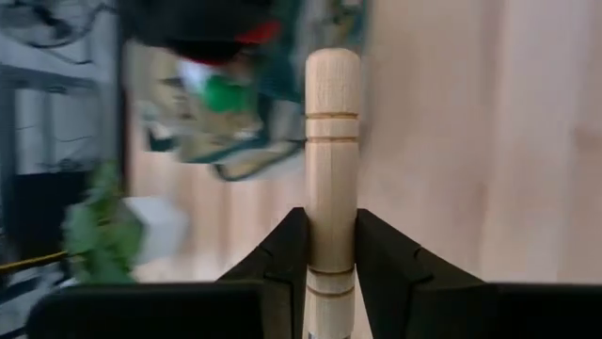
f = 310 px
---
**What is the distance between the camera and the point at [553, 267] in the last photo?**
20.5 cm

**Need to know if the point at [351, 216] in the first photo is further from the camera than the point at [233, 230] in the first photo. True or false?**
False

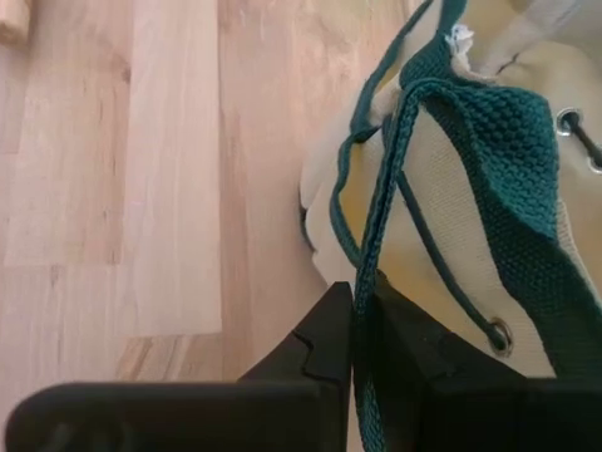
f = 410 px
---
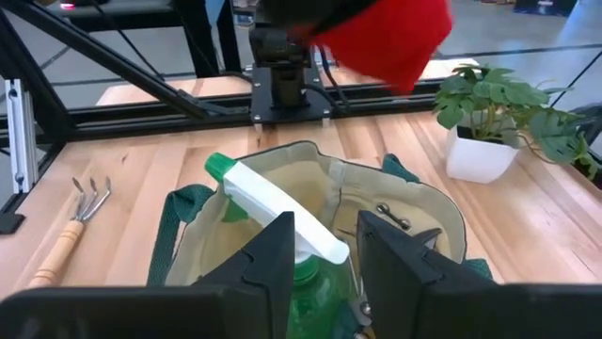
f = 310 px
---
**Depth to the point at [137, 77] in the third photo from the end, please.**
22.5 cm

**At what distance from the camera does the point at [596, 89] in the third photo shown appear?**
213.0 cm

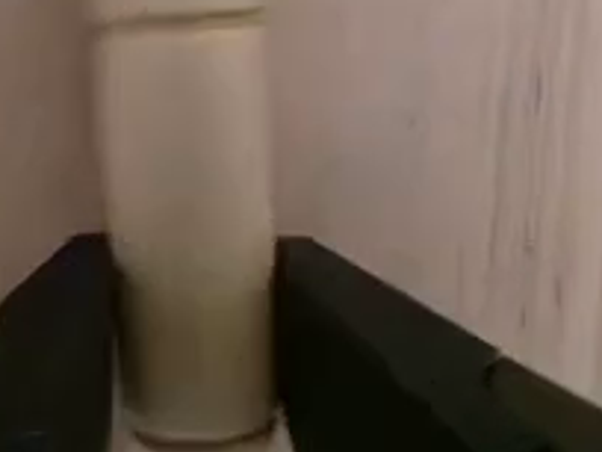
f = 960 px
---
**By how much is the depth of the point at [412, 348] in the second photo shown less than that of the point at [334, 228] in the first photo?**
2.4 cm

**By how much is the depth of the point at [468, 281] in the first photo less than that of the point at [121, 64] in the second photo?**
16.2 cm

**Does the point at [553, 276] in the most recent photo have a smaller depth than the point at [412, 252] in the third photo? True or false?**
False

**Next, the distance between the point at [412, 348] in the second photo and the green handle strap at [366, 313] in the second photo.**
2.3 cm

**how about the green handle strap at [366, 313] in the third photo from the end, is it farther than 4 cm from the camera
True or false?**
True

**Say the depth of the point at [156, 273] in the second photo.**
19.5 cm

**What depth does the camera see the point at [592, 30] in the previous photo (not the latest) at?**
287.4 cm

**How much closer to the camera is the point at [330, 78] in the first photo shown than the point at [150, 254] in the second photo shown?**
10.9 cm

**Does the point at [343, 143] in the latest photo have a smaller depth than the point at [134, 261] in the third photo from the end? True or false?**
True

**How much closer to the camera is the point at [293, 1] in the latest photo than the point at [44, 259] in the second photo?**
7.0 cm

